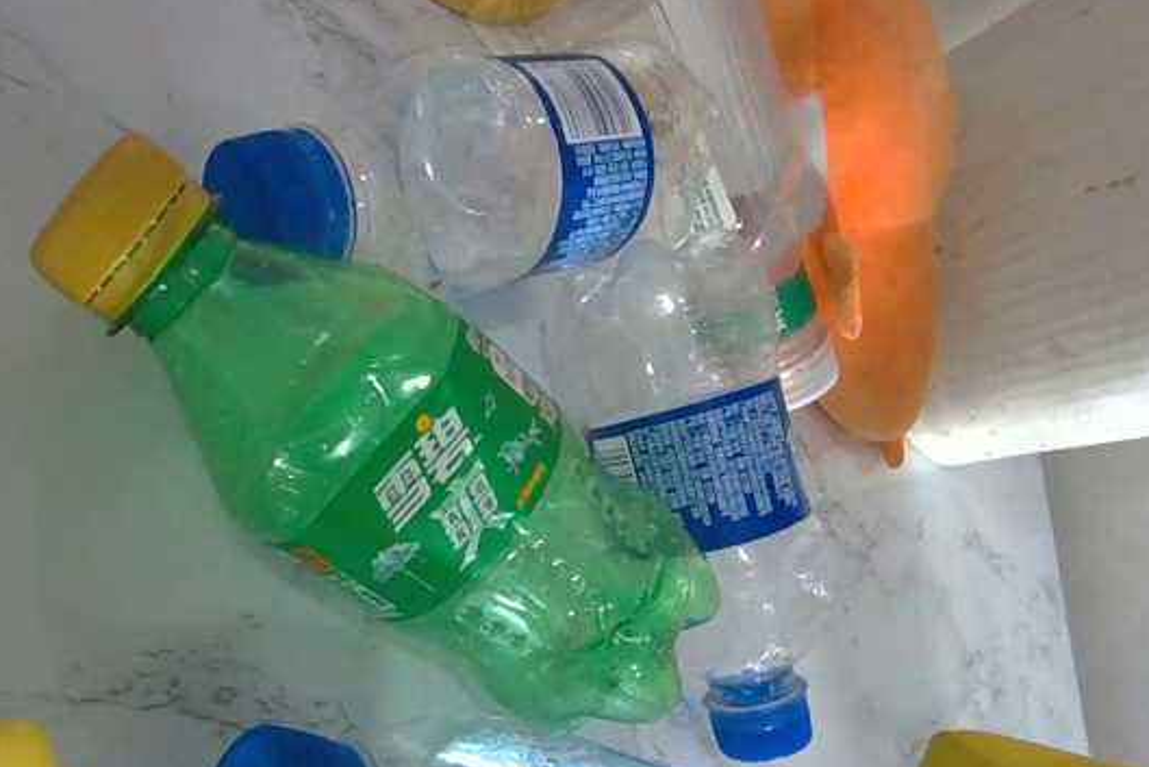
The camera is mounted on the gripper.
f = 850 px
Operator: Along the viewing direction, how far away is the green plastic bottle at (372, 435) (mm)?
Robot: I'd estimate 150 millimetres.
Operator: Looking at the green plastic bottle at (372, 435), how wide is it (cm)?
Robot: Around 5.3 centimetres across.
